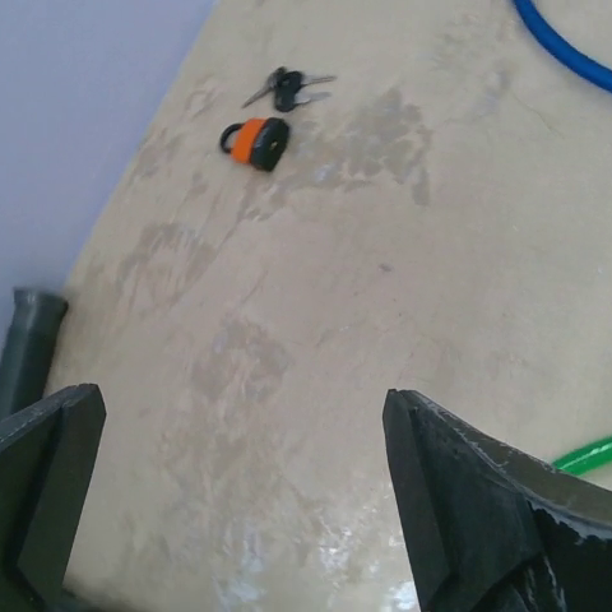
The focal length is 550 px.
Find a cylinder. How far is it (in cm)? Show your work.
Position in the image: (26, 357)
Edges: (1, 355), (50, 367)
Size in the image = sqrt((50 - 1)^2 + (367 - 355)^2) = 50 px
Real size ≈ 4.7 cm
Depth = focal length * real size / size in the image = 550 * 4.7 / 50 = 51.7 cm
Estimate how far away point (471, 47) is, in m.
0.424
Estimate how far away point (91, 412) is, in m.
0.139
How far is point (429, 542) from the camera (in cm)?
11.0
